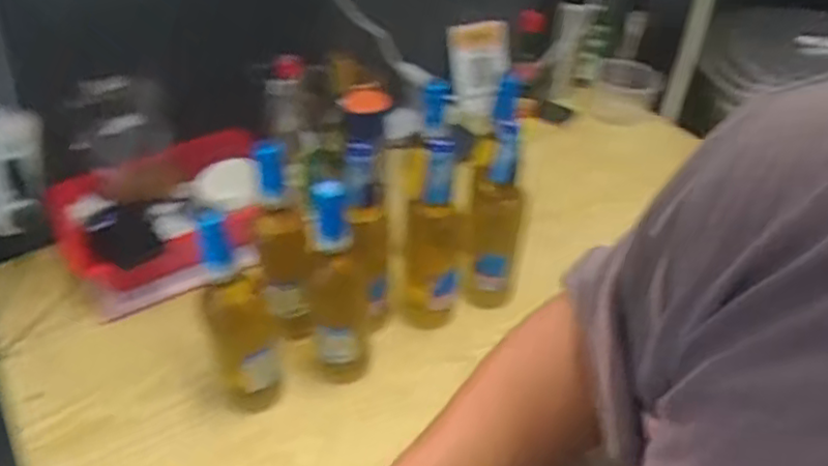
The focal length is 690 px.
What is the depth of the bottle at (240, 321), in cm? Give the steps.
Edge pixels: (205, 210), (268, 406)
True size ≈ 22.4 cm
Size in the image = √((268 - 205)² + (406 - 210)²) = 206 px
Distance from the camera = focal length · true size / size in the image = 690 · 22.4 / 206 = 75.0 cm
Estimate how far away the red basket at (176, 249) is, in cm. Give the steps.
Edge pixels: (46, 206), (253, 138)
True size ≈ 31.5 cm
Size in the image = √((253 - 46)² + (206 - 138)²) = 218 px
Distance from the camera = focal length · true size / size in the image = 690 · 31.5 / 218 = 99.7 cm
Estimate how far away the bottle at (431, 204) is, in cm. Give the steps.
Edge pixels: (432, 81), (431, 328)
True size ≈ 30.5 cm
Size in the image = √((432 - 431)² + (328 - 81)²) = 247 px
Distance from the camera = focal length · true size / size in the image = 690 · 30.5 / 247 = 85.2 cm
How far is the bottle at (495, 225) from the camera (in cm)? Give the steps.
Edge pixels: (509, 120), (485, 308)
True size ≈ 23.5 cm
Size in the image = √((509 - 485)² + (308 - 120)²) = 190 px
Distance from the camera = focal length · true size / size in the image = 690 · 23.5 / 190 = 85.3 cm
